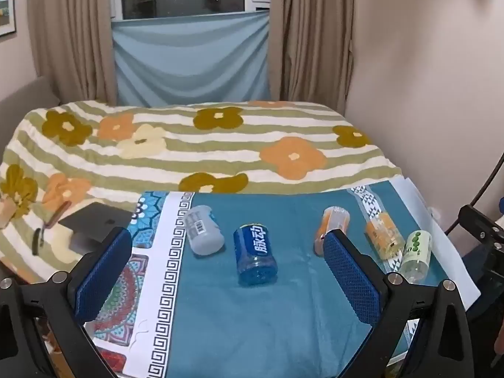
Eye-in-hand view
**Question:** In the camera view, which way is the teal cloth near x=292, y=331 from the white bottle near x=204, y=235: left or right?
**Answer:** right

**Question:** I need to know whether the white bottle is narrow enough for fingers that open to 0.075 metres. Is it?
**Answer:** yes

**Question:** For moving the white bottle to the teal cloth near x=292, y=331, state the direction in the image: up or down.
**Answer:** down

